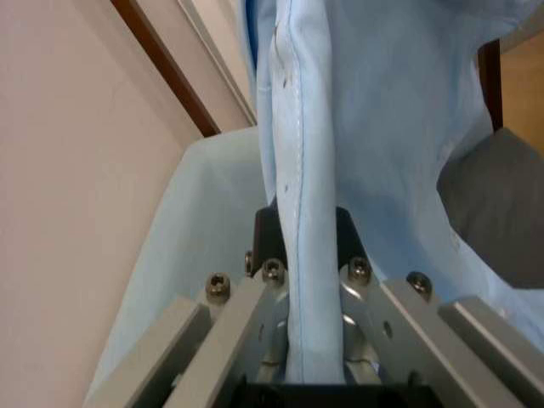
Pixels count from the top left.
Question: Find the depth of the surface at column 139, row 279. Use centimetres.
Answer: 53.4

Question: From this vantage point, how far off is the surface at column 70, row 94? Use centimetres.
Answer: 57.3

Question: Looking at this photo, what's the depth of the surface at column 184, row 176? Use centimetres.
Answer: 68.2

